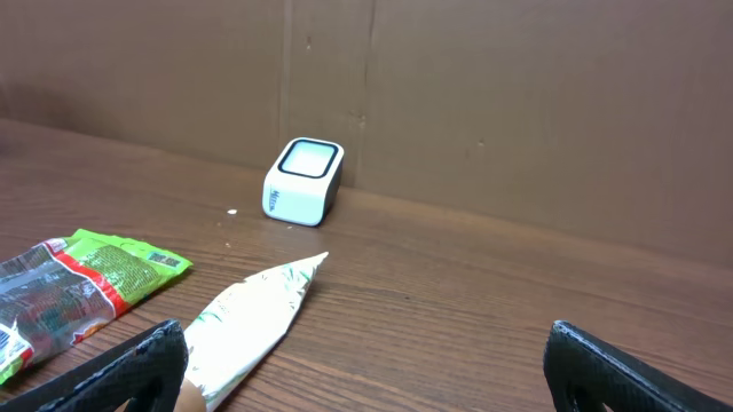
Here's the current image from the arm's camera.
where's the white tube relative to the fingertips? xyz in inches, axes x forward, y left, z up -> (7.9, 3.8, -2.4)
Please report the offset of the green packet from the fingertips as a signed x, y, z triple in inches along the camera axes x forward, y left, z up. -> (8.7, 9.8, -1.3)
